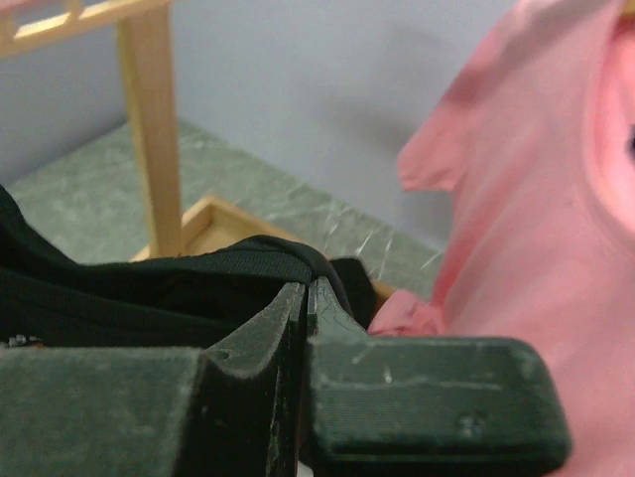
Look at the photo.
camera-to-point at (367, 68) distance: 56.3 cm
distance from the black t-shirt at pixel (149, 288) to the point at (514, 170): 28.7 cm
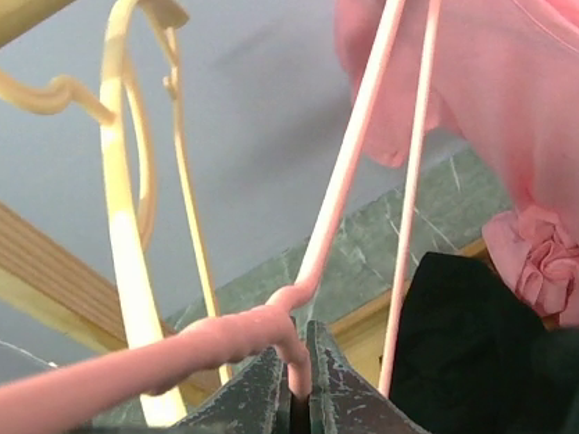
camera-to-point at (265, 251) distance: 80.2 cm
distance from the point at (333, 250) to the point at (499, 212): 22.8 cm
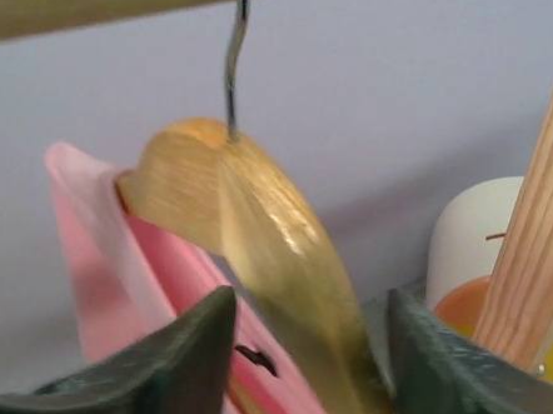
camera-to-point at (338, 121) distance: 52.5 cm
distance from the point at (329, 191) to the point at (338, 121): 8.9 cm
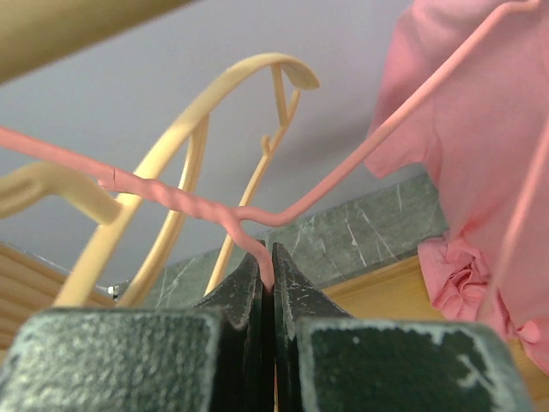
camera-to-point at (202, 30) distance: 37.7 cm
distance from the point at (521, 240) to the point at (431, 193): 30.7 cm
